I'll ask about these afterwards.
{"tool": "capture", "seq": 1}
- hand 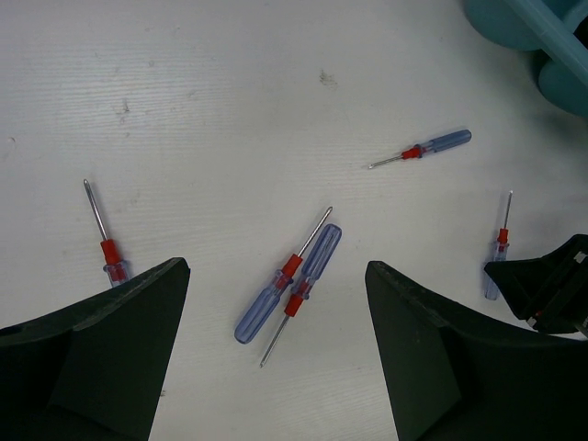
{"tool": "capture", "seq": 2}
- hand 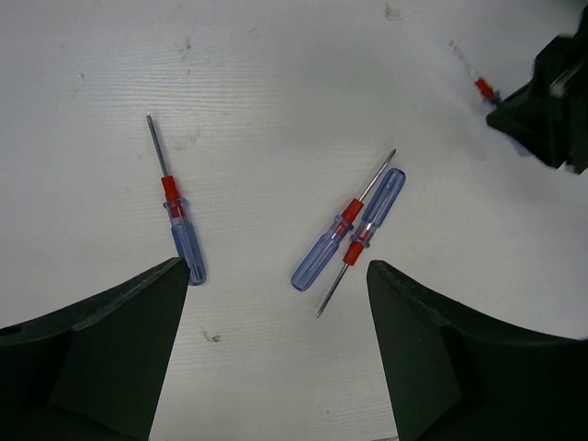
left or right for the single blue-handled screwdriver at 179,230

Left.

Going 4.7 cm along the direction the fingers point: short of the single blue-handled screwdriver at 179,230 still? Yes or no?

Yes.

